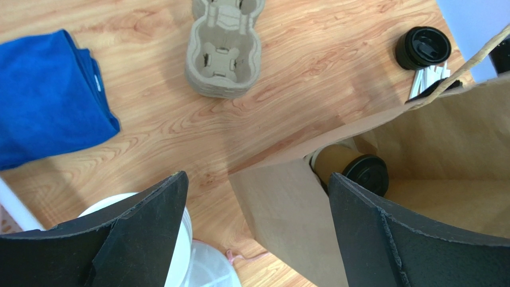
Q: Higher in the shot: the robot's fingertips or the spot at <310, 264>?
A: The robot's fingertips are higher in the shot.
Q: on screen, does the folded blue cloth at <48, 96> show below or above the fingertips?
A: In the photo, the folded blue cloth at <48, 96> is above the fingertips.
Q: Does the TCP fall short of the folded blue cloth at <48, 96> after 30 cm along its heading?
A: No
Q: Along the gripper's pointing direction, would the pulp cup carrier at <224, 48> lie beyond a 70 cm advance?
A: No
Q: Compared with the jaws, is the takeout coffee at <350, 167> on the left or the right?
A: Right, judging by the image.
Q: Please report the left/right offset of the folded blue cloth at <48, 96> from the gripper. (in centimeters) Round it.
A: Approximately 29 cm left.
